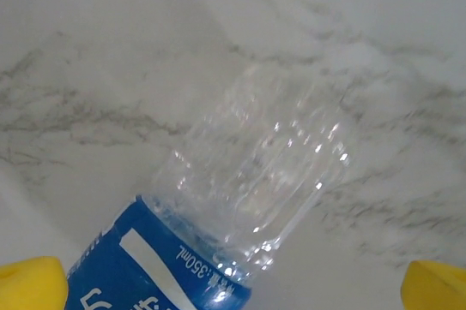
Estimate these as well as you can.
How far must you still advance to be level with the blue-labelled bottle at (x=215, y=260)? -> 16 mm.
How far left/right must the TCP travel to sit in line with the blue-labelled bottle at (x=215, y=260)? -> 6 mm left.
